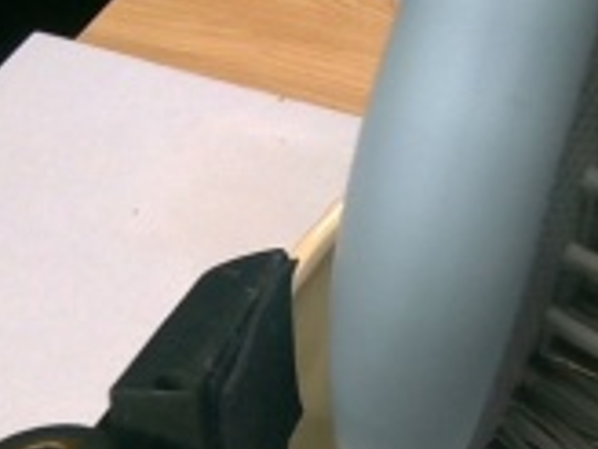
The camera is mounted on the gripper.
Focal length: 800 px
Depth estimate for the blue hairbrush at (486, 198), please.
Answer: 6.9 centimetres
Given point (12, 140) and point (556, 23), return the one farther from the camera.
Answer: point (12, 140)
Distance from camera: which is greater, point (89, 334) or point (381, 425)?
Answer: point (89, 334)
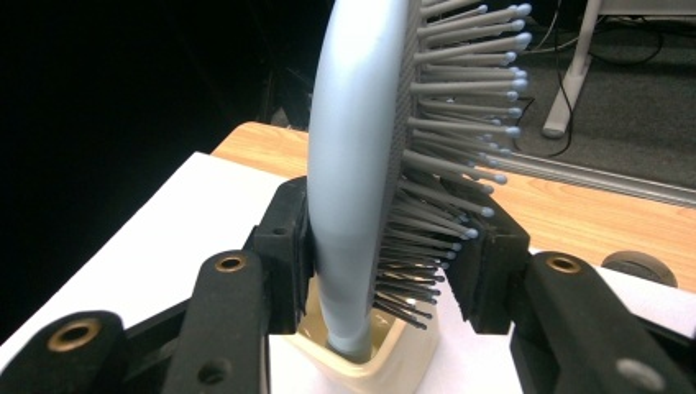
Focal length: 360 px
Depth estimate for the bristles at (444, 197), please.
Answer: 8.5 centimetres
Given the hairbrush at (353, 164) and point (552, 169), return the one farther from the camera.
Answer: point (552, 169)
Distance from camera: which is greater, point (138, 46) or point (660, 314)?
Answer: point (138, 46)
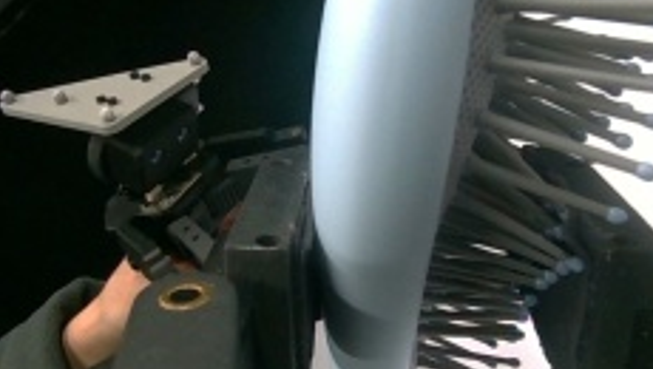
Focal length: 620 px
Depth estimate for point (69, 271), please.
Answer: 117.3 centimetres
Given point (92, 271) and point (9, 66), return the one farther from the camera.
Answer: point (92, 271)
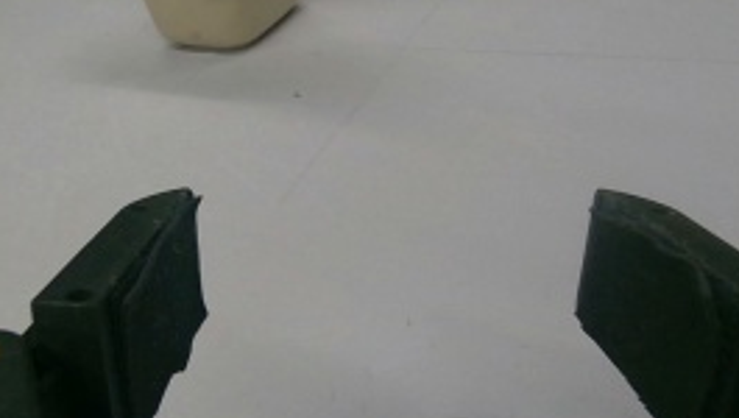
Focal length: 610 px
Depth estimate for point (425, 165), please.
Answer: 25.7 centimetres
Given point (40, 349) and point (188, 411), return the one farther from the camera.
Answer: point (188, 411)
